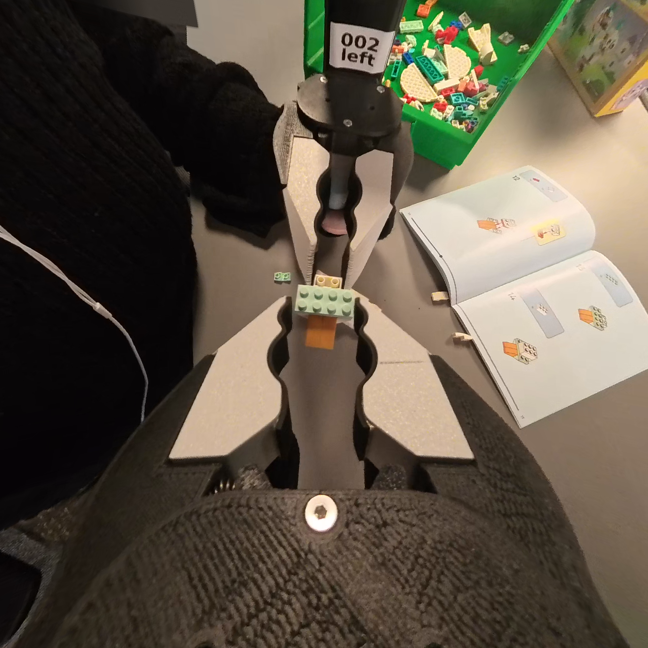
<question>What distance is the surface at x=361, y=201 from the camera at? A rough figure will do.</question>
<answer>roughly 0.17 m</answer>
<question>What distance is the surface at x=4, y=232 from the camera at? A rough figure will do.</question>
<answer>roughly 0.13 m</answer>
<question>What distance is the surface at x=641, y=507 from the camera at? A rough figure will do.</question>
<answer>roughly 0.23 m</answer>
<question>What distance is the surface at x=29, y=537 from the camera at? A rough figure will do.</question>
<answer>roughly 0.31 m</answer>
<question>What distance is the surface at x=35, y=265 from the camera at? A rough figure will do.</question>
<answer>roughly 0.14 m</answer>
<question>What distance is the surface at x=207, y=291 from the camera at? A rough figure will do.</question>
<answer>roughly 0.28 m</answer>
